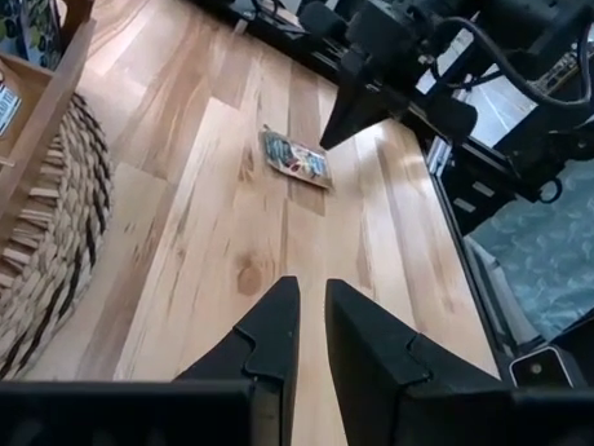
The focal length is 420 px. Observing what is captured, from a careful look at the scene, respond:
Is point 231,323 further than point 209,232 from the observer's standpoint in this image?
No

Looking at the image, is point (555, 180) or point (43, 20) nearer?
point (43, 20)

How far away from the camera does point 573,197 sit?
2.175 meters

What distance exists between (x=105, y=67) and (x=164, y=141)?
9.0 centimetres

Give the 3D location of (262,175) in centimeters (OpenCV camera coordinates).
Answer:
(-3.1, -4.3, 37.4)

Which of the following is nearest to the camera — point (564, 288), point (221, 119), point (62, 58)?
point (62, 58)

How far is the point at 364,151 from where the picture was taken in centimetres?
52.2

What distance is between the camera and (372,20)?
33.1 centimetres

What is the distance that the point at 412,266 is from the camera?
41.0 centimetres

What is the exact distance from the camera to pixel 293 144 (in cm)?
43.3

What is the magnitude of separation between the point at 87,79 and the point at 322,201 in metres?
0.225

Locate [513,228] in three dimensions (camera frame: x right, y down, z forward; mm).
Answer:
(1255, 30, 2465)

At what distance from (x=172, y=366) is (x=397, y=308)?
0.665ft

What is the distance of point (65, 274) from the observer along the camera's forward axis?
8.42 inches

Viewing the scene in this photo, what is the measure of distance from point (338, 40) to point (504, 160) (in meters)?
0.482

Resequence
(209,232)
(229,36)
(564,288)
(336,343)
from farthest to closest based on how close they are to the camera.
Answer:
(564,288)
(229,36)
(209,232)
(336,343)

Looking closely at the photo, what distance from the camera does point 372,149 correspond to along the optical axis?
0.537 m

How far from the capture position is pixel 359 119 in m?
0.394

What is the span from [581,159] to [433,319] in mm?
507

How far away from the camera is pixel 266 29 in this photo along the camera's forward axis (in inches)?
22.20

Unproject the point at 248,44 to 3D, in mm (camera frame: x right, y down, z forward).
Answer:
(-63, -232, 543)

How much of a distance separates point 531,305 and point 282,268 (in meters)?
2.381

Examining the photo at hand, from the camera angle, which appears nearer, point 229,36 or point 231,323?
point 231,323
